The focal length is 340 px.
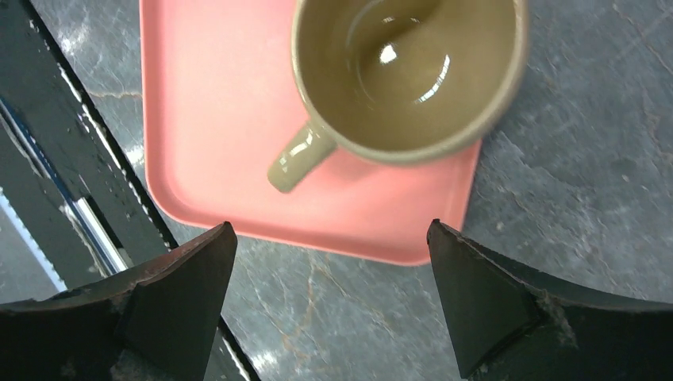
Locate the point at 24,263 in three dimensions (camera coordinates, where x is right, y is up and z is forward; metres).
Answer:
(-0.276, -0.064, 0.303)

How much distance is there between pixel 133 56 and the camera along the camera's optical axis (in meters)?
0.24

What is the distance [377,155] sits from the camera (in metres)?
0.13

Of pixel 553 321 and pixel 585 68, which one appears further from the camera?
pixel 585 68

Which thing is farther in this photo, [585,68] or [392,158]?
[585,68]

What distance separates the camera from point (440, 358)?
0.25 m

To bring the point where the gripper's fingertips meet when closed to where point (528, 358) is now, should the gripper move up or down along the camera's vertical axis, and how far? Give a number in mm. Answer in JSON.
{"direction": "down", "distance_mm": 19}

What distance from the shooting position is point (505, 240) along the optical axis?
22.4cm

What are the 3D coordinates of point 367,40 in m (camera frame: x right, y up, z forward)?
(0.018, 0.084, 0.190)

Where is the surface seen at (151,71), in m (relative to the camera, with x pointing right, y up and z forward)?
(-0.124, 0.082, 0.231)

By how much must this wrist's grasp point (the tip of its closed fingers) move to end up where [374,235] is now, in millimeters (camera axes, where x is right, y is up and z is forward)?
(29, -13, 87)

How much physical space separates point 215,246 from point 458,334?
90mm

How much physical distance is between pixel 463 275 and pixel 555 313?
46 millimetres

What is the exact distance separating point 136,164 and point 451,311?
24.6cm

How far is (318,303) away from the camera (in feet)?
0.86

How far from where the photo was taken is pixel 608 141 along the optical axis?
0.652 ft

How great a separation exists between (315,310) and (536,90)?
0.21 metres

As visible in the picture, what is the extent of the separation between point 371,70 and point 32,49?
0.830 feet

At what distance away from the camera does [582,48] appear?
0.19m

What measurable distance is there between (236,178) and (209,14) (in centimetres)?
10.9

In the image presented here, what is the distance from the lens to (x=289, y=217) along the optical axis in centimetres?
24.5

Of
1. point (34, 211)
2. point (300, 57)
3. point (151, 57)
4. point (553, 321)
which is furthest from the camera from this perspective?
point (34, 211)

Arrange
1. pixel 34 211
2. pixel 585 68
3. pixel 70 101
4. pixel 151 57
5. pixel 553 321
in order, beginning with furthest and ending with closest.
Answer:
pixel 34 211 > pixel 70 101 > pixel 151 57 > pixel 585 68 > pixel 553 321

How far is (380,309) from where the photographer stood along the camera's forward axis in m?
0.25

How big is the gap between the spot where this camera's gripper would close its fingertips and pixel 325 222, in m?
0.09

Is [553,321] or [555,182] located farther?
[555,182]

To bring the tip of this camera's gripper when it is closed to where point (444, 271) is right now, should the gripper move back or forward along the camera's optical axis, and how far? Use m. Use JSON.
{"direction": "back", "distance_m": 0.021}
